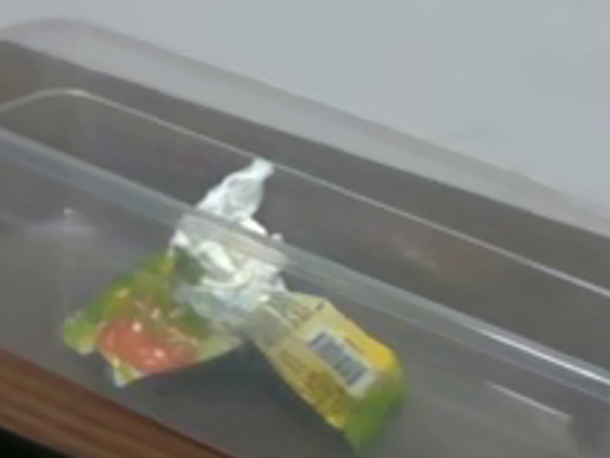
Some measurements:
A string stretched from the surface at x=129, y=138 to the surface at x=550, y=123 would measure 27.2 cm.
In this image, the depth of the surface at x=453, y=21 is roughly 59.2 cm.
The surface at x=62, y=261 has a depth from the camera of 35.6 cm.
The surface at x=550, y=123 lies at roughly 59.5 cm from the camera.
The estimated depth of the surface at x=340, y=258 from the camera is 44.1 cm.
The distance from the surface at x=287, y=354 to the surface at x=340, y=258 is 12.4 cm.
In this photo, of the surface at x=287, y=354 and the surface at x=129, y=138, the one closer to the camera is the surface at x=287, y=354.
By my estimate, the surface at x=442, y=310 is 28.9 cm from the camera.
